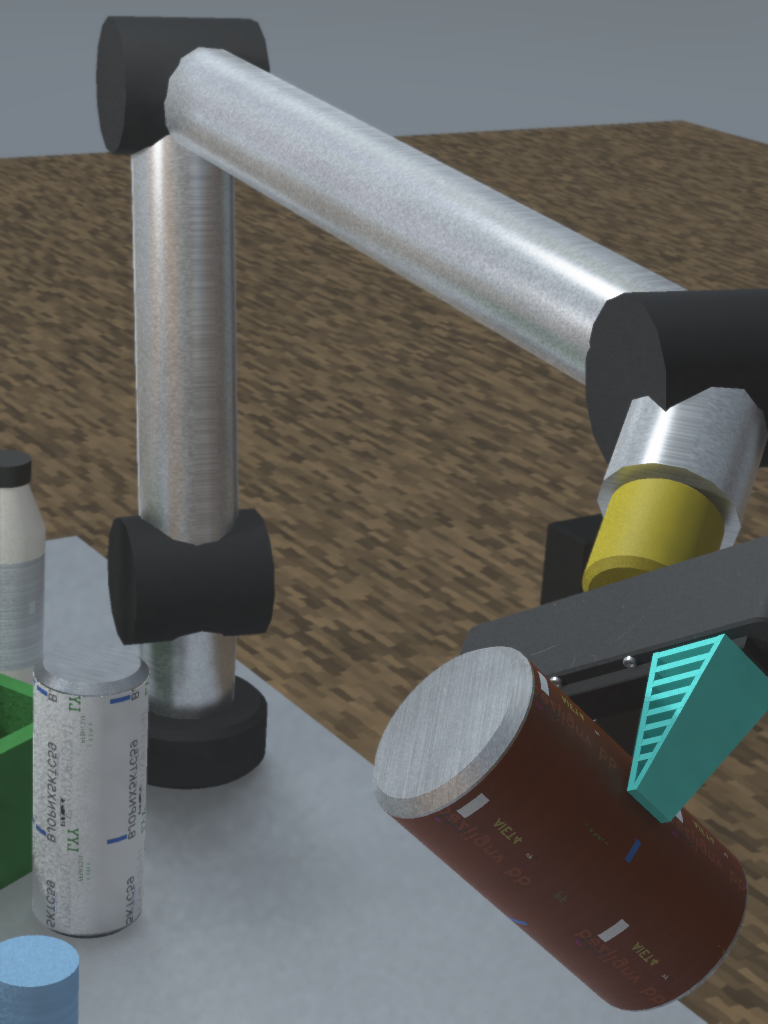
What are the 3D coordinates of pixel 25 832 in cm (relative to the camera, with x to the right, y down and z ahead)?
(-17.8, 15.9, 103.8)

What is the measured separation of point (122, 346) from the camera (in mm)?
4177

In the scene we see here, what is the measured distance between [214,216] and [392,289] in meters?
3.67

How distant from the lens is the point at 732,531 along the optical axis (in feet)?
2.52

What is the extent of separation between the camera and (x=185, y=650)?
1.13 meters

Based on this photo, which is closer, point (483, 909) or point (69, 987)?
point (69, 987)

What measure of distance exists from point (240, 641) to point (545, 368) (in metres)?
1.52

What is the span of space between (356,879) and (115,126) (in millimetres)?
404

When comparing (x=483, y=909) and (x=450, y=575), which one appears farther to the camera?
(x=450, y=575)

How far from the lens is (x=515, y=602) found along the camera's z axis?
3071 mm

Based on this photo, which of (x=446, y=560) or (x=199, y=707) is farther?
(x=446, y=560)

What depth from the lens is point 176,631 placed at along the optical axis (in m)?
1.12

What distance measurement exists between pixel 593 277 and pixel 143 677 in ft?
0.95

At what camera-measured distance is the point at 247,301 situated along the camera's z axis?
4.56 meters

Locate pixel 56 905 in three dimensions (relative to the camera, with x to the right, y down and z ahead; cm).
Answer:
(-15.5, 18.6, 98.8)

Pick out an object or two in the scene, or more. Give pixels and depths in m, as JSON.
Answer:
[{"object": "can", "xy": [89, 788], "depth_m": 0.964}]

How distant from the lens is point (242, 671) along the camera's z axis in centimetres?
128.7

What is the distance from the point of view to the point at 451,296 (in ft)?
2.96
